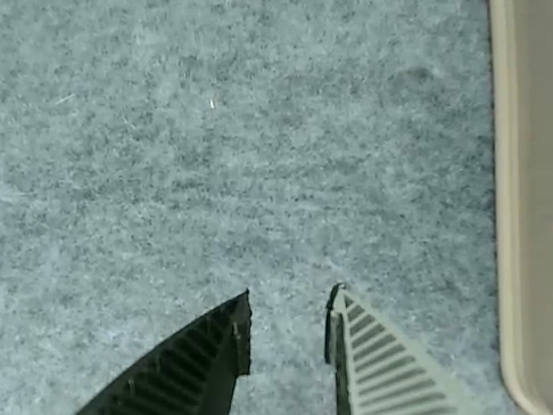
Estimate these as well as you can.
1. What's the camera's distance to the surface at (x=308, y=204)?
Roughly 15.4 cm
2. Quick one: depth of the surface at (x=444, y=244)?
Roughly 15.3 cm
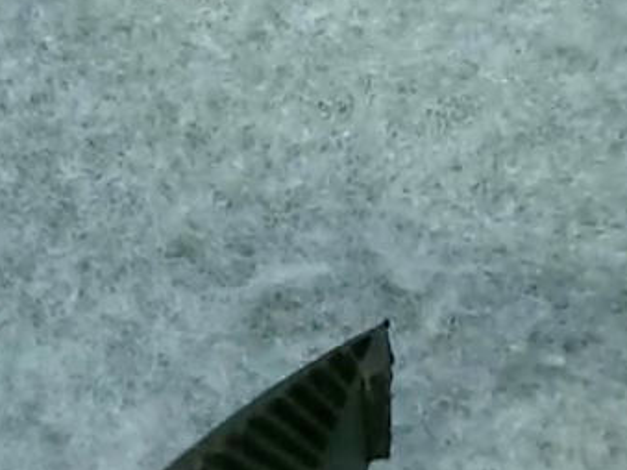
3. What's the camera's distance to the surface at (x=73, y=95)?
Roughly 15.8 cm
4. Quick one: depth of the surface at (x=309, y=23)?
Roughly 14.8 cm
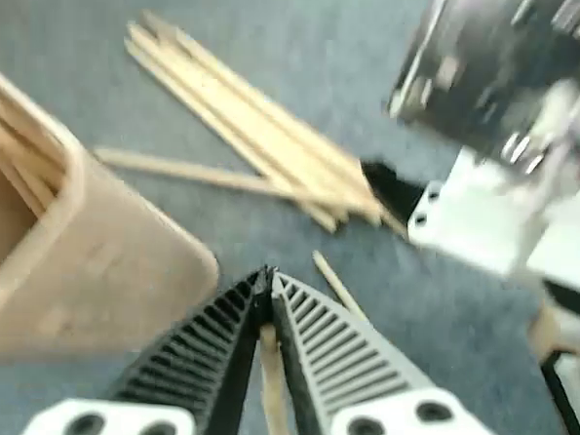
5. What's the camera's distance to the surface at (x=9, y=5)?
Roughly 36.3 cm
6. Quick one: depth of the surface at (x=222, y=429)?
Roughly 8.6 cm
